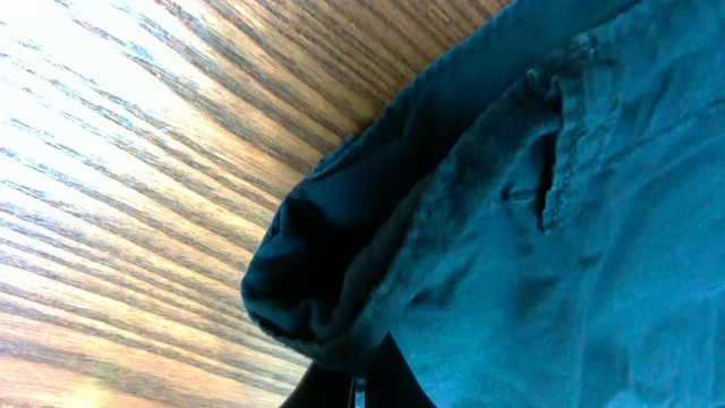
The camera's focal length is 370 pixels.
farther from camera: point (265,350) than point (306,330)? Reply YES or NO.
Answer:
YES.
Depth to point (135,195), please. Roughly is fine.
Answer:
0.08 m.
Depth to point (449,309), please. Roughly is fine.
Answer:
0.11 m.
